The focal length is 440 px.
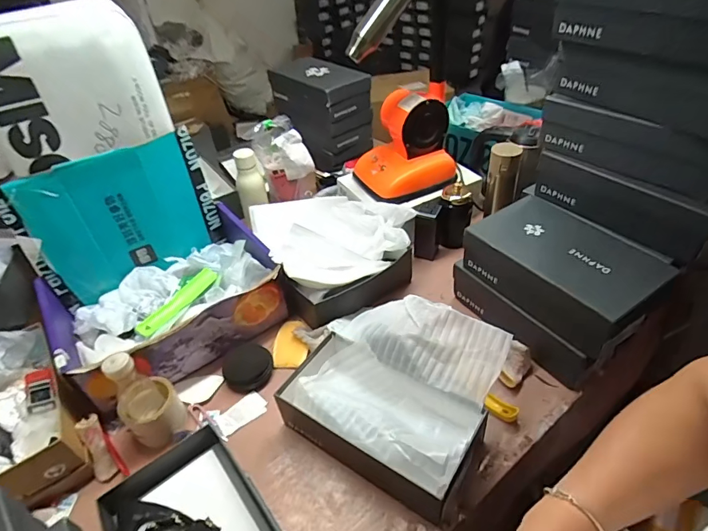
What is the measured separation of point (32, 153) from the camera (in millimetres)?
758

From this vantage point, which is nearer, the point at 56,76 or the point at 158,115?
the point at 56,76

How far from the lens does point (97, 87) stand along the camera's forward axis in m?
0.756

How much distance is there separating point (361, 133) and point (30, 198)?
826 millimetres

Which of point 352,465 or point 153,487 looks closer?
point 153,487

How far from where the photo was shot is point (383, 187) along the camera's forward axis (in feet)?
3.399

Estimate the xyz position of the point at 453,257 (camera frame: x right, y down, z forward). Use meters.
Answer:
(0.230, -0.018, 1.030)

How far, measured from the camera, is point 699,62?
611 mm

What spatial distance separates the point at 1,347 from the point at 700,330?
4.163 ft

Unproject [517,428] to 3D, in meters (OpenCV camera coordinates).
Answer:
(0.263, 0.263, 0.714)

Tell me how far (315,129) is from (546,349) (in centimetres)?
84.4

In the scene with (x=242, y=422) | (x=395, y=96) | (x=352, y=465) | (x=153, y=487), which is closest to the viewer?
(x=153, y=487)

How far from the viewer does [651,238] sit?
73.2 cm

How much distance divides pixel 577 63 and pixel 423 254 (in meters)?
0.489

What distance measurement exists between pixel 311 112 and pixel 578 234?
0.806 metres

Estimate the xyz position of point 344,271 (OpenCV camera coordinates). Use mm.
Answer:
(-21, 13, 938)

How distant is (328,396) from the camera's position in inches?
27.33

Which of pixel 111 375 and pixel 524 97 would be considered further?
pixel 524 97

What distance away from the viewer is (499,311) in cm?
83.2

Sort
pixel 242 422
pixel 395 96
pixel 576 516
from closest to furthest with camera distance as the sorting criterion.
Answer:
pixel 576 516, pixel 242 422, pixel 395 96

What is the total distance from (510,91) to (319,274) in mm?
868

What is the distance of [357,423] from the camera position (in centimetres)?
65.4

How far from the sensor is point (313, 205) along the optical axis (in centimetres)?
102.6
